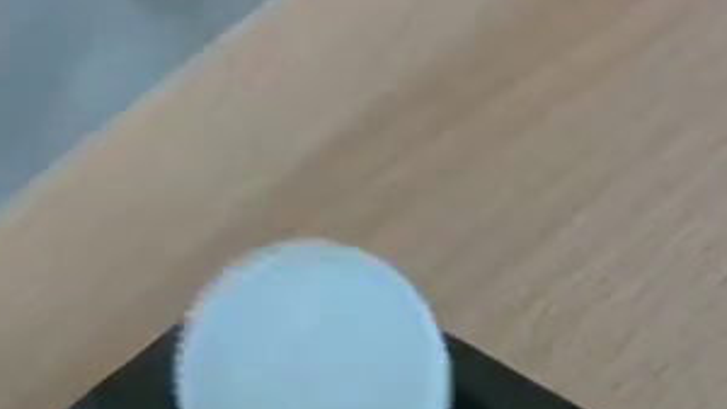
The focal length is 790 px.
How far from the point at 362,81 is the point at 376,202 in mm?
26

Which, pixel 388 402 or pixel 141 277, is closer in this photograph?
pixel 388 402

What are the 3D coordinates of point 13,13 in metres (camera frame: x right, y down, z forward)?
(-0.594, -0.326, 1.266)

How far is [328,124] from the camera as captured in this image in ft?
0.51

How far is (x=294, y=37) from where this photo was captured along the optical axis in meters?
0.16

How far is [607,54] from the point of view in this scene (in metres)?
0.16

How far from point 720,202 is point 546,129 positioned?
0.03m

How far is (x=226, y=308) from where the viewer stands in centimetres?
7.6

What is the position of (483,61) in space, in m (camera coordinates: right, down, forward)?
(0.023, -0.028, 0.161)

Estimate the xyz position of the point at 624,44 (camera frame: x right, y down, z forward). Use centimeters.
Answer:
(5.0, -3.1, 16.3)

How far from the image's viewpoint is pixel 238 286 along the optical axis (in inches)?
3.03

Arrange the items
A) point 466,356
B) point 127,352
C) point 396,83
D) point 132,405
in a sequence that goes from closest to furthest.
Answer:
point 132,405, point 466,356, point 127,352, point 396,83

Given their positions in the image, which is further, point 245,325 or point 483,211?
point 483,211

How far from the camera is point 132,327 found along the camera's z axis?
0.448ft

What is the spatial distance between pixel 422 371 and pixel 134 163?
0.09 m

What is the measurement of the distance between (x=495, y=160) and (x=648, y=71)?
0.117ft

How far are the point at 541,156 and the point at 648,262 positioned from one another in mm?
27

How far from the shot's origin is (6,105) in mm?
1202

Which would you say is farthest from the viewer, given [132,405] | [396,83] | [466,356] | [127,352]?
[396,83]

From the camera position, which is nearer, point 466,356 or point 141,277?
point 466,356

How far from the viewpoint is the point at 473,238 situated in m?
0.15

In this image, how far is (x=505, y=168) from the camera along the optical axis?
0.500ft

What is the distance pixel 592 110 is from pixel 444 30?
1.28 inches
